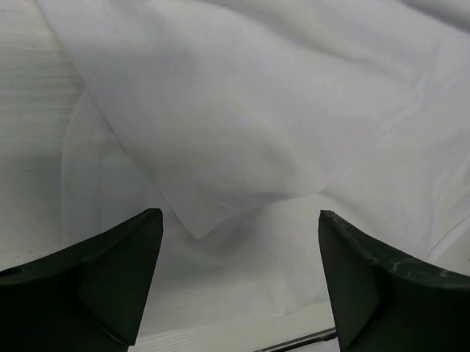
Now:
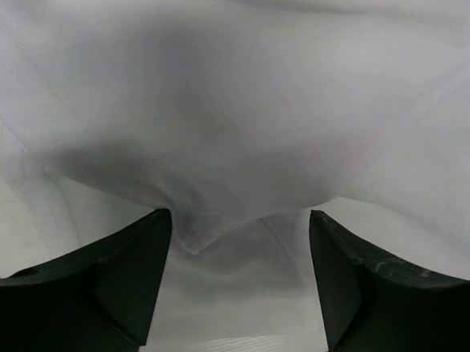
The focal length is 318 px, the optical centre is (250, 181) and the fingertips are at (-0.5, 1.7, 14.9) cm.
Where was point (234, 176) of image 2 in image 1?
[242, 170]
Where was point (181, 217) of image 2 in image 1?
[193, 204]
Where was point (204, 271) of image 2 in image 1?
[201, 256]
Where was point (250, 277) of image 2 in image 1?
[240, 261]
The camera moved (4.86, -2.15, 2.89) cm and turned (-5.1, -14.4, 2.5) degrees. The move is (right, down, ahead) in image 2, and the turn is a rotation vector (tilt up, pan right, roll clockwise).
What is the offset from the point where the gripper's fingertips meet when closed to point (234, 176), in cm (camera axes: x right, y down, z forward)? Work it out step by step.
Match in image 1: (242, 170)
Lens distortion: small
With the camera's turn undone = (242, 170) rotated by (5.1, 14.4, -2.5) degrees = (322, 139)
Parallax in x = 322 - 234 = 88 px
Pixels from centre = 322 - 250 = 72 px
Depth = (focal length × move right - pixels from centre × move ahead) / parallax = (318 × 4.86 - 72 × 2.89) / 88 = (1545.48 - 208.08) / 88 = 1337.4 / 88 = 15.2 cm
Right of the camera = (x - centre x) × depth / focal length = (234 - 250) × 15.2 / 318 = -0.8 cm
Down from the camera = (y - centre y) × depth / focal length = (176 - 181) × 15.2 / 318 = -0.2 cm
From the fingertips = (right, down, depth) - fingertips = (-0.8, -0.2, 15.2) - (-0.5, 1.7, 14.9) = (-0.3, -1.9, 0.3) cm
Would closing now pinch that exact spot? no
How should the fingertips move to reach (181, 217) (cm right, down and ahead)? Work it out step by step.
Match in image 1: (193, 204)
Lens distortion: small
With the camera's turn undone = (193, 204) rotated by (5.1, 14.4, -2.5) degrees = (274, 176)
Parallax in x = 274 - 181 = 93 px
Pixels from centre = 274 - 250 = 24 px
Depth = (focal length × move right - pixels from centre × move ahead) / parallax = (318 × 4.86 - 24 × 2.89) / 93 = (1545.48 - 69.36) / 93 = 1476.12 / 93 = 15.9 cm
Right of the camera = (x - centre x) × depth / focal length = (181 - 250) × 15.9 / 318 = -3.5 cm
Down from the camera = (y - centre y) × depth / focal length = (217 - 181) × 15.9 / 318 = 1.8 cm
From the fingertips = (right, down, depth) - fingertips = (-3.5, 1.8, 15.9) - (-0.5, 1.7, 14.9) = (-3.0, 0.1, 1.0) cm
Would closing now pinch that exact spot? maybe
